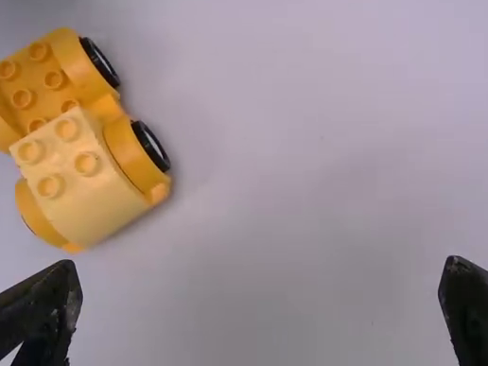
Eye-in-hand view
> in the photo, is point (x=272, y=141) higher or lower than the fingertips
higher
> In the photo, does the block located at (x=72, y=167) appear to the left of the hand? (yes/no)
yes
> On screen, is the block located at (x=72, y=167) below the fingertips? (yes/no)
no
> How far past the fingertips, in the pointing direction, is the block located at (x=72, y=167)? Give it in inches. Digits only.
2.1
